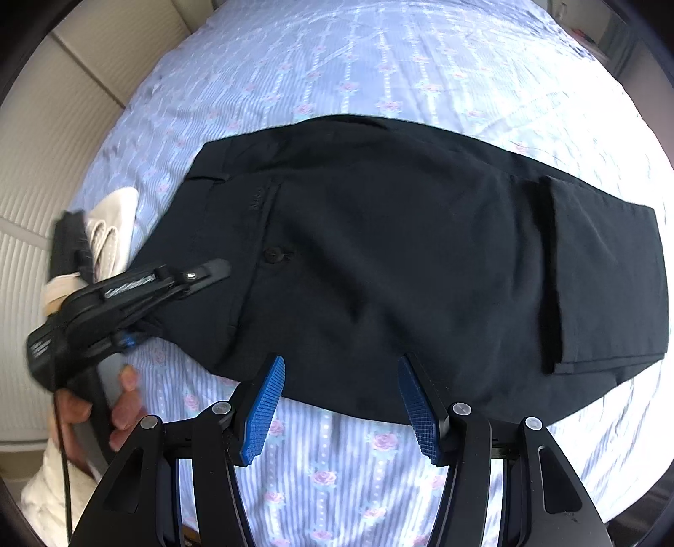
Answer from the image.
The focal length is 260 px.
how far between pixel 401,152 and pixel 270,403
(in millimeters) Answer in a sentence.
The 3D distance between pixel 401,152 and pixel 270,403 comes to 236 millimeters.
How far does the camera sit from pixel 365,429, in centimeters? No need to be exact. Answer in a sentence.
The camera is separated from pixel 365,429 by 20 centimeters.
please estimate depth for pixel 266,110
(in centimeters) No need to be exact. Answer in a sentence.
Pixel 266,110 has a depth from the camera of 27 centimeters.
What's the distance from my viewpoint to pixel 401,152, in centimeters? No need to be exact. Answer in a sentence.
The estimated depth of pixel 401,152 from the camera is 22 centimeters.
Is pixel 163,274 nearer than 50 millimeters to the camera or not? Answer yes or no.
No
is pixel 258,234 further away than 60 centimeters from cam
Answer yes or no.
No
